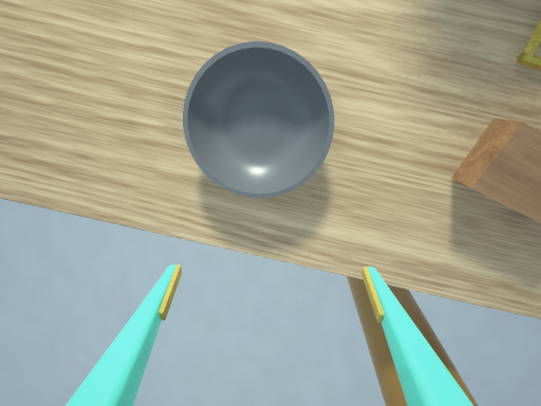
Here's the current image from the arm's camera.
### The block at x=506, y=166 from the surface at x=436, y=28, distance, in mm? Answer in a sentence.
From the block at x=506, y=166 to the surface at x=436, y=28 it is 92 mm.

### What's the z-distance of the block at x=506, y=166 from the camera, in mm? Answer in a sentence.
By my estimate, the block at x=506, y=166 is 182 mm from the camera.

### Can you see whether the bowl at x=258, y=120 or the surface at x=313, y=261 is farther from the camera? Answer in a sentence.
Depth comparison of the bowl at x=258, y=120 and the surface at x=313, y=261: the farther is the surface at x=313, y=261.

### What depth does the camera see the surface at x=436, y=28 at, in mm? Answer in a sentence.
The range from the camera to the surface at x=436, y=28 is 183 mm.

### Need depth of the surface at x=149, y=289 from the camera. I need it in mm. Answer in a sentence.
The distance between the lens and the surface at x=149, y=289 is 1223 mm.

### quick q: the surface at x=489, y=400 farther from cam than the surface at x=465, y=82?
yes

